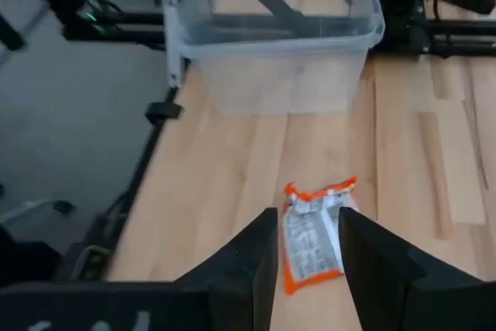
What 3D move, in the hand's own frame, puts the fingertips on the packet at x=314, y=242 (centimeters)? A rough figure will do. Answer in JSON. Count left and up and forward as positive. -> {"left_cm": -2, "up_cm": -15, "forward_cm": 20}
